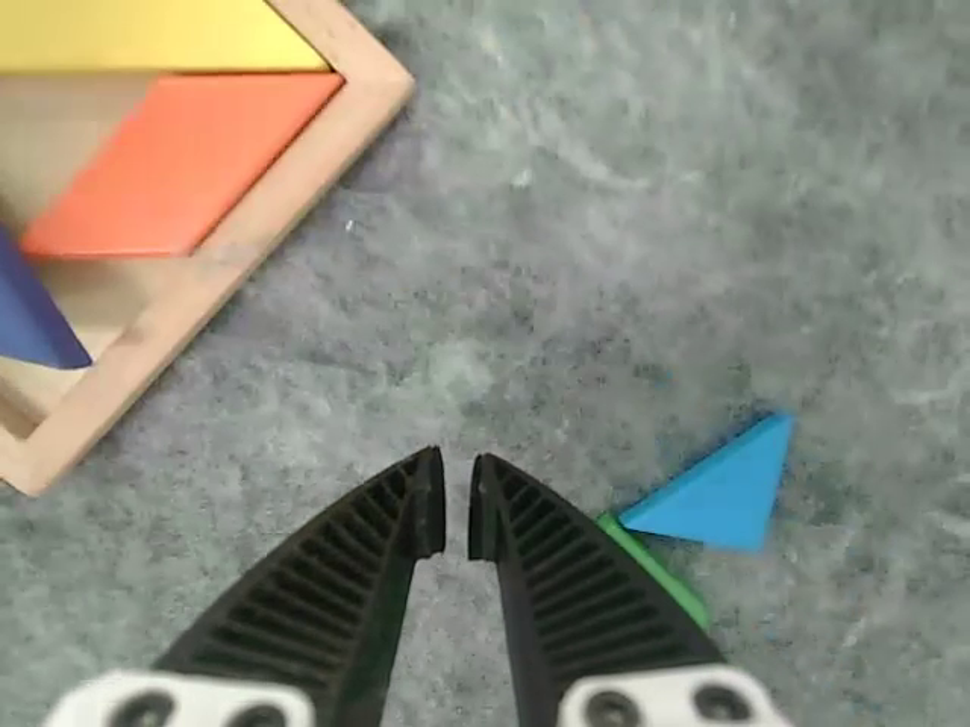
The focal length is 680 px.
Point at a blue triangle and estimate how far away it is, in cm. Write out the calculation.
Location: (719, 492)
Edges: (699, 460), (757, 547)
Span in the image = sqrt((757 - 699)**2 + (547 - 460)**2) = 105 px
Actual span ~ 2.5 cm
Depth = focal length * actual span / span in the image = 680 * 2.5 / 105 = 16.2 cm
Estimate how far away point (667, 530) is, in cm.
16.4
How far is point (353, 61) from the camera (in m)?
0.136
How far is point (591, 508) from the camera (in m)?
0.169
